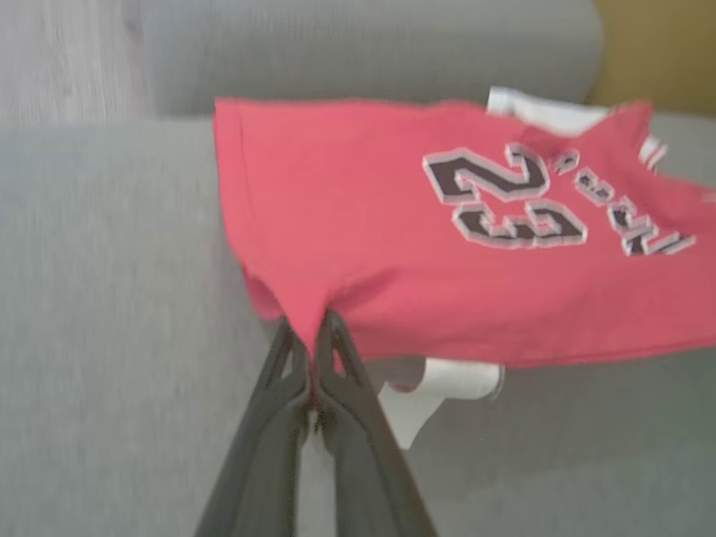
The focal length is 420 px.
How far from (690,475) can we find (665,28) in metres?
0.568

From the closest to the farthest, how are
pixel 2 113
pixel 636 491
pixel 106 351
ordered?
1. pixel 106 351
2. pixel 636 491
3. pixel 2 113

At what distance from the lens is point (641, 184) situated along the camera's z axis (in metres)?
0.326

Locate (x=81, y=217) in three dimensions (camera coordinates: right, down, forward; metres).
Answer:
(-0.142, -0.027, 0.204)

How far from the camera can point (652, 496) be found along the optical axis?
242 millimetres

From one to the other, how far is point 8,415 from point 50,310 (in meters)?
0.048

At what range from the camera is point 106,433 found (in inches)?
6.47

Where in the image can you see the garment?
(380, 242)

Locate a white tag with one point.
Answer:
(441, 389)

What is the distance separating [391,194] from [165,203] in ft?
0.422

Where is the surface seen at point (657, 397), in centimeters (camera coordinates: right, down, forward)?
(18.2, 7.9, 27.0)

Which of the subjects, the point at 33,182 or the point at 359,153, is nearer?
the point at 33,182

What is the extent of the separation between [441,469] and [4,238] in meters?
0.241

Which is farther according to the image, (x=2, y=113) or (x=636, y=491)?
(x=2, y=113)

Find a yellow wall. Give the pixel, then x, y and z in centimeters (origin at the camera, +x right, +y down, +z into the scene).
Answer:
[710, 16], at (42.2, -30.3, 53.9)

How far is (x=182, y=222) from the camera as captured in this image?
220 millimetres

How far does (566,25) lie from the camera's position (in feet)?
1.807

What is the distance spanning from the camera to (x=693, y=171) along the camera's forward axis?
1.346 ft

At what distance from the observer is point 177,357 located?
0.187 m

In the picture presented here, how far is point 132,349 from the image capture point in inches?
7.16
